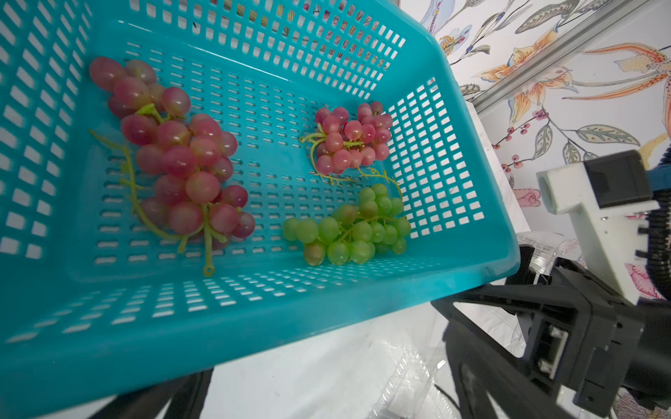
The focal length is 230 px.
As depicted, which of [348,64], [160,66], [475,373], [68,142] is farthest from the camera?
[348,64]

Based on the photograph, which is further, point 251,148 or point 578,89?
point 578,89

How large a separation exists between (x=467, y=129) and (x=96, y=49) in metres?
0.299

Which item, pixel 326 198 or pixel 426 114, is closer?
pixel 326 198

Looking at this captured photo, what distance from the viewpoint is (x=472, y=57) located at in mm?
456

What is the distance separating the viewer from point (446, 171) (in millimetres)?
236

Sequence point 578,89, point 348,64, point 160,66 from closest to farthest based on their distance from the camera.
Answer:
point 160,66 < point 348,64 < point 578,89

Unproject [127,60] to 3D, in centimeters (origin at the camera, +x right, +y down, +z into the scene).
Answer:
(-15.0, -9.9, 17.2)

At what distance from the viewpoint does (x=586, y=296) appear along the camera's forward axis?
138 mm

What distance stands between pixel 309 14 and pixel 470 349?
23.9 centimetres

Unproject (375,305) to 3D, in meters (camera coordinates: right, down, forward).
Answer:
(0.021, 0.046, 0.114)

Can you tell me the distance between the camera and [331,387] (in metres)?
0.187

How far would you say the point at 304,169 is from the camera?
0.232 meters

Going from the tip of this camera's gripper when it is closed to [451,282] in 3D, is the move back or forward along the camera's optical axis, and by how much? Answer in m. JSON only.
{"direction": "forward", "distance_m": 0.051}

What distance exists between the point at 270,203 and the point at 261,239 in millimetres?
31

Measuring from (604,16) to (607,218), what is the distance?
57.0 cm

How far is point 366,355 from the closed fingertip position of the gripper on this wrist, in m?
0.143

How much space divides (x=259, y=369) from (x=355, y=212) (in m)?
0.137

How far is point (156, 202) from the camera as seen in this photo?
15.0 cm

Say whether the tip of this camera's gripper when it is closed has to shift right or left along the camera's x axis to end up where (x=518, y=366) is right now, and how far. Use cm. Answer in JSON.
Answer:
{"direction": "right", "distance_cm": 11.1}

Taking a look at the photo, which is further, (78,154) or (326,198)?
(326,198)

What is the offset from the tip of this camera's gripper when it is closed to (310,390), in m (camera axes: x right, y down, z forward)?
(-0.017, 0.082, 0.083)

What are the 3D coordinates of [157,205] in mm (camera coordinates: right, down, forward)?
(-112, 0, 150)

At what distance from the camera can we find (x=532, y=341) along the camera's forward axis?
13.9 cm

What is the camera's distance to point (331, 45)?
0.229m

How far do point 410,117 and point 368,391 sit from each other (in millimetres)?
261

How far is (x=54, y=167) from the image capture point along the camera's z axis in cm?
12.9
